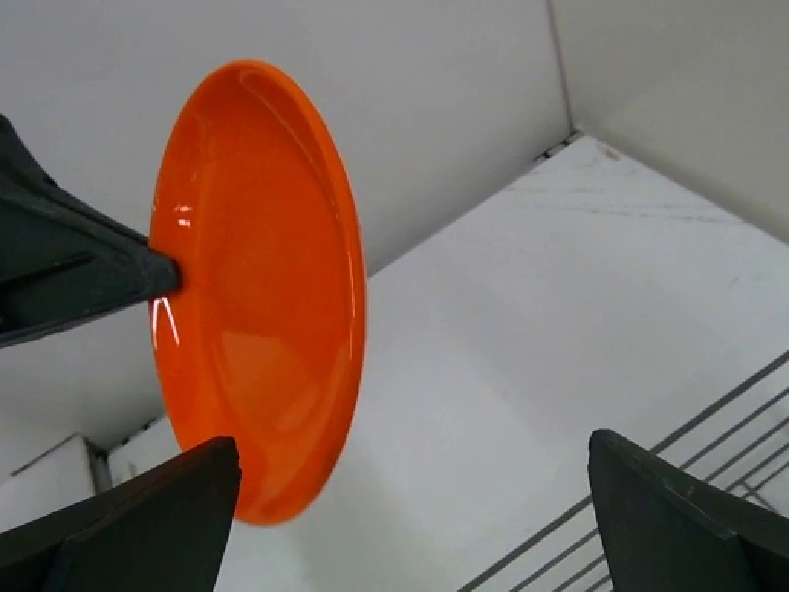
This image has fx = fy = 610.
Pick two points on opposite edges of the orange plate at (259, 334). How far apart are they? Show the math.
Actual span ~ 14.6 cm
Edge pixels: (257, 61), (257, 522)
Span in the image = 522 - 61 = 461 px
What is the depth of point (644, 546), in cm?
11.0
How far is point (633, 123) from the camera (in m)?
0.671
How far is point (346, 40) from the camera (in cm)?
59.4
